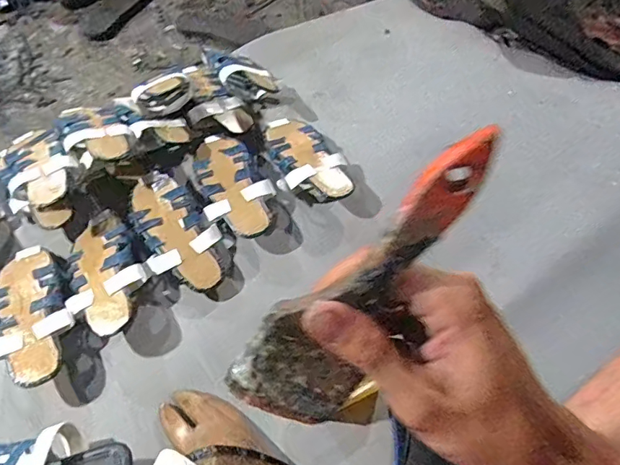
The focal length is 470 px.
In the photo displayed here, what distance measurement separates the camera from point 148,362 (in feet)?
2.122

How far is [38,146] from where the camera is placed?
2.404 feet

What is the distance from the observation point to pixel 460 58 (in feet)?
3.243

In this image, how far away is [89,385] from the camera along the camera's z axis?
61.5 cm

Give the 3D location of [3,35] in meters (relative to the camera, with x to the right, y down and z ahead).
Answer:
(-0.676, -0.434, 0.977)

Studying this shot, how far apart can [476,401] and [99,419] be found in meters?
0.542

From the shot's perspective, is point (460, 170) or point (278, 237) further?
point (278, 237)

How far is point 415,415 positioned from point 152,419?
0.496 m

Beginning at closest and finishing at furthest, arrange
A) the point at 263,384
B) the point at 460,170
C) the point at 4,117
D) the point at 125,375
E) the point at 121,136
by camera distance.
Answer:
the point at 460,170 < the point at 263,384 < the point at 125,375 < the point at 121,136 < the point at 4,117

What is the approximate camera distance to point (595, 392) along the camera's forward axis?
53.7cm

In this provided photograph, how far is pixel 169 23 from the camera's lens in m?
1.047

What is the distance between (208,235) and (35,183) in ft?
0.896

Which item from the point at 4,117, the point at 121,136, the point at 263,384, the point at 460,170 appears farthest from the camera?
the point at 4,117

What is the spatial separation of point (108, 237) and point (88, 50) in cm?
53.3

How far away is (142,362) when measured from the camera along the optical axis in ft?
2.116

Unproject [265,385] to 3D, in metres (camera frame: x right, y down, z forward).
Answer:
(-0.024, 0.081, 0.246)

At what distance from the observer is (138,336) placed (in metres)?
0.658

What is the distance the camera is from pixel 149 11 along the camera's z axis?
42.07 inches

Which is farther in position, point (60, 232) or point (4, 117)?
point (4, 117)

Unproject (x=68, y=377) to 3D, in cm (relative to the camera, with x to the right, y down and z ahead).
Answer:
(-33.1, 19.9, 61.6)

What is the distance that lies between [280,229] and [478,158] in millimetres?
578

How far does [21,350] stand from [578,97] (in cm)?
98.1

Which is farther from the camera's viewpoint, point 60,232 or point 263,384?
point 60,232
